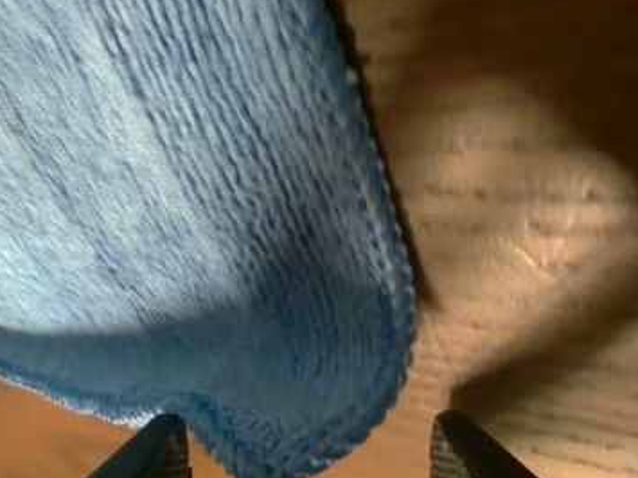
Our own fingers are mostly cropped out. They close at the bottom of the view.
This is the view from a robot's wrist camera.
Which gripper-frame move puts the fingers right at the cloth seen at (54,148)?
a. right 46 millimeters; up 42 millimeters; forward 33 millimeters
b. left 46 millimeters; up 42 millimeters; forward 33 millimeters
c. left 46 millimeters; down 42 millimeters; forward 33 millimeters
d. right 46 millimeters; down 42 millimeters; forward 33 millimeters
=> b
